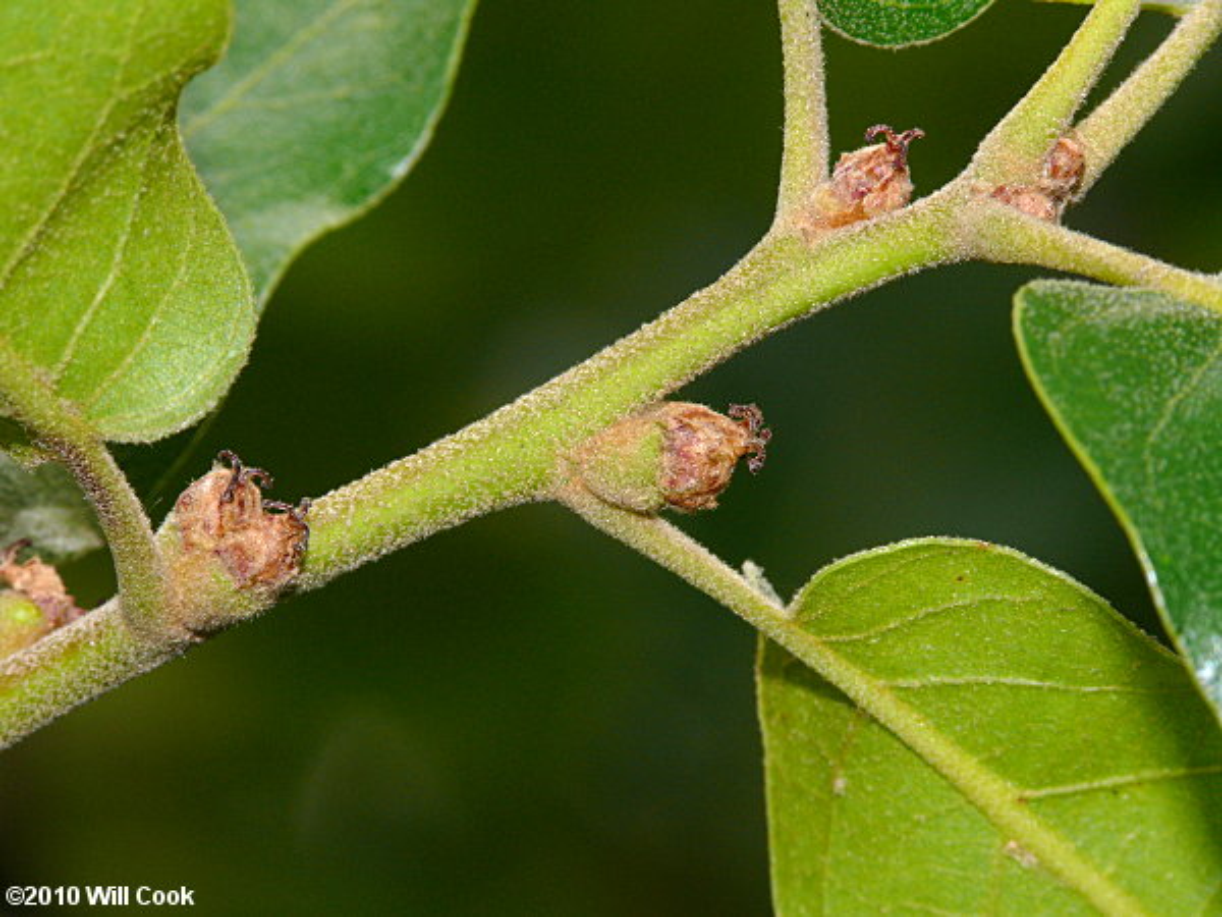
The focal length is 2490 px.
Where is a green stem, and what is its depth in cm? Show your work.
Pixel: (614, 390)
Edges: (302, 573), (956, 200)
Span in pixels = √((956 - 302)² + (573 - 200)²) = 753 px
Physical span ≈ 1.7 cm
Depth = focal length · physical span / span in pixels = 2490 · 1.7 / 753 = 5.6 cm
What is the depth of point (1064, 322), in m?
0.052
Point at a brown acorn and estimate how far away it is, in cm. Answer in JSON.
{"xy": [671, 455], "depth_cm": 5.7}
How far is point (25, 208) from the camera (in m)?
0.052
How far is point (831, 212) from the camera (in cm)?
5.8
